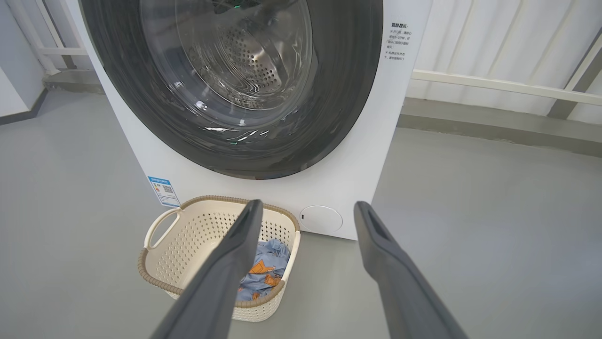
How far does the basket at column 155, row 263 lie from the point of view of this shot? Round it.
44 cm
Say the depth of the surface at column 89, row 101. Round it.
128 cm
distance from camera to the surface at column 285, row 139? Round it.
40 cm
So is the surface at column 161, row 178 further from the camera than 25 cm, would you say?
Yes
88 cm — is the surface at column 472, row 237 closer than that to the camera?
Yes
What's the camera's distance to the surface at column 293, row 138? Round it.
39 cm
